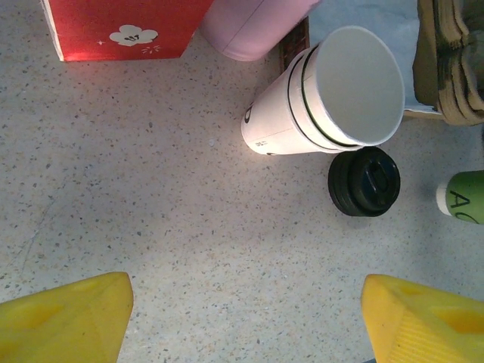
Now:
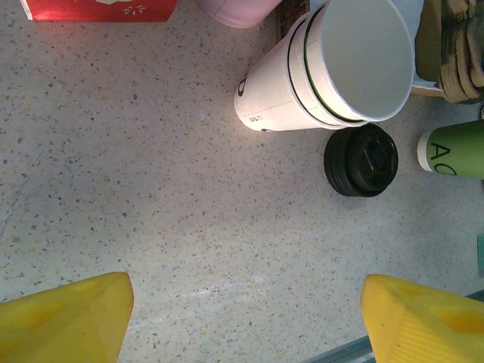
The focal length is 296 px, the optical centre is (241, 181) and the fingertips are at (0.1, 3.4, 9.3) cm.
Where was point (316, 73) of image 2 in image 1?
[312, 104]
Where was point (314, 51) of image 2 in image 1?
[311, 84]
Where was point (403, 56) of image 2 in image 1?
[393, 86]
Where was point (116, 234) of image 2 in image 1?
[130, 251]
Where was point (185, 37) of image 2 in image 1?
[196, 71]
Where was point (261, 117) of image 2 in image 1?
[266, 142]
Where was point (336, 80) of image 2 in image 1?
[330, 110]
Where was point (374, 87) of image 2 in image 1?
[367, 114]
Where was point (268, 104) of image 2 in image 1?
[272, 131]
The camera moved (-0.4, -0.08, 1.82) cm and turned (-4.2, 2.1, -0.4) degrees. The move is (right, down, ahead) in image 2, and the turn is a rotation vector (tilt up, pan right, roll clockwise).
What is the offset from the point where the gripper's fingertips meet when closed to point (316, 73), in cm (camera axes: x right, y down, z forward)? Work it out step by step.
Same point in image 1: (312, 104)
Lens distortion: small
With the camera's turn undone = (312, 104) rotated by (4.2, -2.1, 0.4) degrees = (303, 82)
Disparity in x = 303 − 316 = -13 px
Pixels from centre = 303 − 241 = 62 px
Depth = (focal length × move right − pixels from centre × move ahead) / disparity = (296 × (-0.4) − 62 × 1.82) / (-13) = (-118.4 − 112.84) / (-13) = -231.24 / (-13) = 17.8 cm
Right of the camera = (x − centre x) × depth / focal length = (316 − 241) × 17.8 / 296 = 4.5 cm
Down from the camera = (y − centre y) × depth / focal length = (73 − 181) × 17.8 / 296 = -6.5 cm
Offset = (right, down, depth) − fingertips = (4.5, -6.5, 17.8) − (0.1, 3.4, 9.3) = (4.4, -9.9, 8.5) cm
Between the fingers? no
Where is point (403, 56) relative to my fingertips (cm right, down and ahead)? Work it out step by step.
Same point in image 1: (393, 86)
Lens distortion: small
With the camera's turn undone = (393, 86) rotated by (4.2, -2.1, 0.4) degrees = (384, 64)
Disparity in x = 384 − 403 = -19 px
Pixels from centre = 384 − 241 = 143 px
Depth = (focal length × move right − pixels from centre × move ahead) / disparity = (296 × (-0.4) − 143 × 1.82) / (-19) = (-118.4 − 260.26) / (-19) = -378.66 / (-19) = 19.9 cm
Right of the camera = (x − centre x) × depth / focal length = (403 − 241) × 19.9 / 296 = 10.9 cm
Down from the camera = (y − centre y) × depth / focal length = (56 − 181) × 19.9 / 296 = -8.4 cm
Offset = (right, down, depth) − fingertips = (10.9, -8.4, 19.9) − (0.1, 3.4, 9.3) = (10.8, -11.8, 10.6) cm
Between the fingers? no
